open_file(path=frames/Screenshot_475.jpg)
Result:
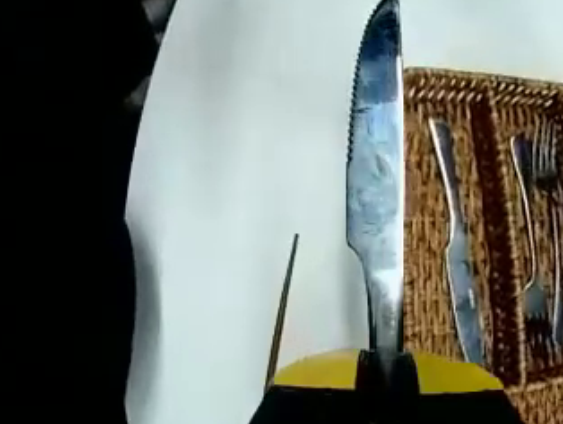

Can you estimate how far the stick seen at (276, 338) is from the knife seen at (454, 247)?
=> about 15.7 cm
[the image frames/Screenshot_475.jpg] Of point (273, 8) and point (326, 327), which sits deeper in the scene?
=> point (273, 8)
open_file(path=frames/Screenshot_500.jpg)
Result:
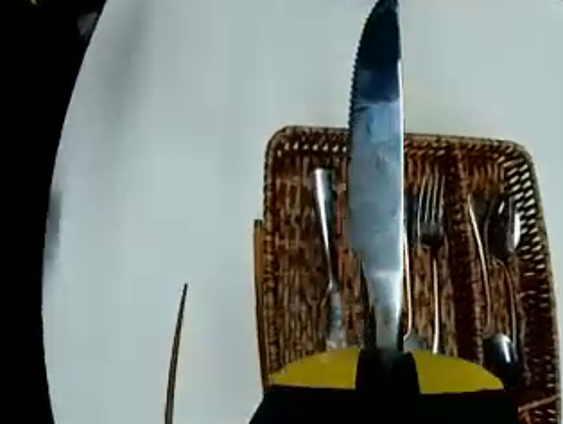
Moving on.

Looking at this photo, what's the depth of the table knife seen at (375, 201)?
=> about 11.8 cm
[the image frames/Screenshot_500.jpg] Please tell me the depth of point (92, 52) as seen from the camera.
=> about 39.0 cm
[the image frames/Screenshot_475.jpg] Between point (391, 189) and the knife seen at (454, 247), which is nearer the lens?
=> point (391, 189)
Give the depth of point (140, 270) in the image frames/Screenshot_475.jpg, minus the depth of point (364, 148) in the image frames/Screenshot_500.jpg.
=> 18.9 cm
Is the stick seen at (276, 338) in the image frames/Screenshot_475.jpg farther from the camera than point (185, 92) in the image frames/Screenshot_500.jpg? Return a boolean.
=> false
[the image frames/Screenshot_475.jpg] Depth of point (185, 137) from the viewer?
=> about 34.1 cm
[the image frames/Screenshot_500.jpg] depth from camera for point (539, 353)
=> about 27.9 cm
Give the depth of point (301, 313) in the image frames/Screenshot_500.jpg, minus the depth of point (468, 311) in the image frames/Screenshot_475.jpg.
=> 5.7 cm
